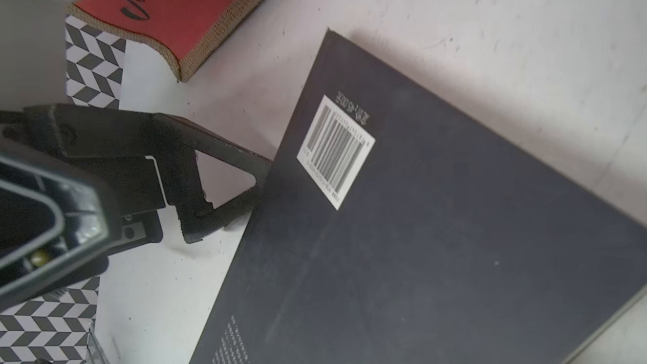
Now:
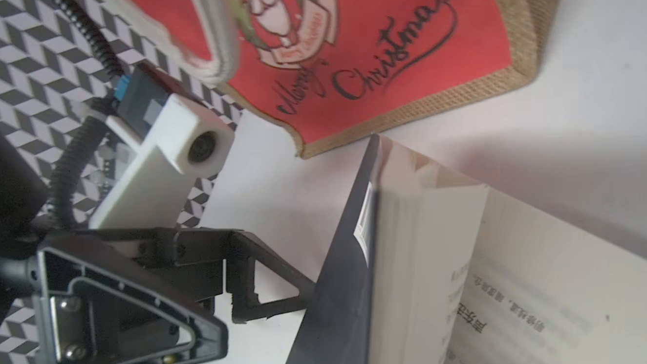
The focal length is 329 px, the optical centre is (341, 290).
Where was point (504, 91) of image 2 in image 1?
out of view
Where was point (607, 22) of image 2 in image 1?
out of view
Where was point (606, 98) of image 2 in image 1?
out of view
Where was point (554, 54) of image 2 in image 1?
out of view
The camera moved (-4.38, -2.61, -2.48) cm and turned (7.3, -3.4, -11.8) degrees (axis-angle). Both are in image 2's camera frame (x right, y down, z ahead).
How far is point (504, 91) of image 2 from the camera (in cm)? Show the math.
Match in image 1: out of view, so can't triangulate
Depth ~ 18.5 cm
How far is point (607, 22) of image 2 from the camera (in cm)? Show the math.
Match in image 1: out of view, so can't triangulate
Depth ~ 15.6 cm
